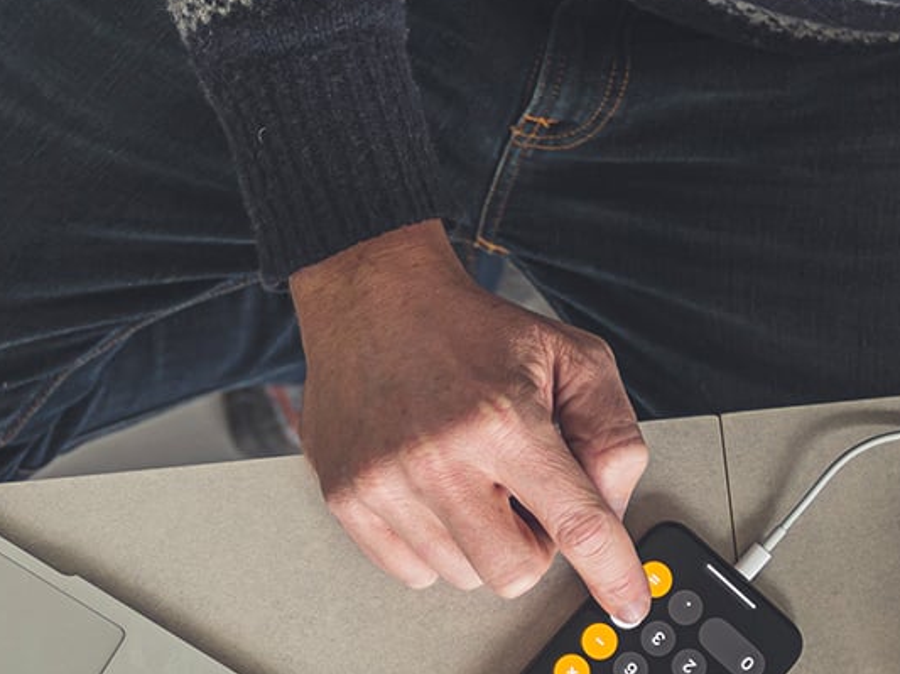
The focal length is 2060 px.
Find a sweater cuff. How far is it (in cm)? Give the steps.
Location: (326, 149)
Opposite edges: (316, 51), (336, 250)
Size in pixels = √((336 − 316)² + (250 − 51)²) = 200 px
Actual size ≈ 7.3 cm
Distance = focal length × actual size ÷ size in pixels = 2060 × 7.3 ÷ 200 = 75.2 cm
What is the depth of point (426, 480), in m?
0.72
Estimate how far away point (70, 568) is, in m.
0.73
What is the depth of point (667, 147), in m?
0.86
